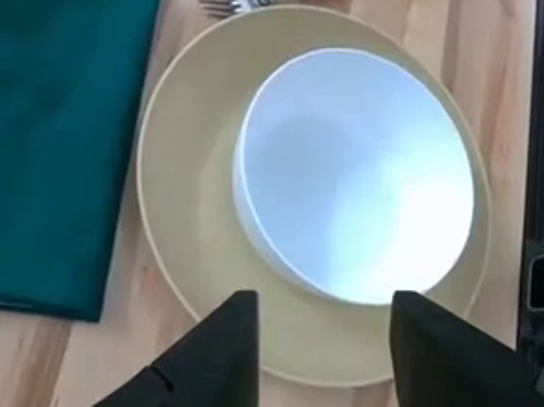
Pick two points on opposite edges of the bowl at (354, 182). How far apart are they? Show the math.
Real size ≈ 15.6 cm
Opposite edges: (317, 292), (393, 63)
Size in the image = sqrt((393 - 317)^2 + (292 - 63)^2) = 241 px
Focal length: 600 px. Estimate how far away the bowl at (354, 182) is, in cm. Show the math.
Depth = focal length * real size / size in the image = 600 * 15.6 / 241 = 38.8 cm
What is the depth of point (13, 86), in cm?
34.8
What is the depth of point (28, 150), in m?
0.342
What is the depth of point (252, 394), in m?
0.092
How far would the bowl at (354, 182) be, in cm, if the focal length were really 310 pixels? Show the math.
Depth = focal length * real size / size in the image = 310 * 15.6 / 241 = 20.1 cm
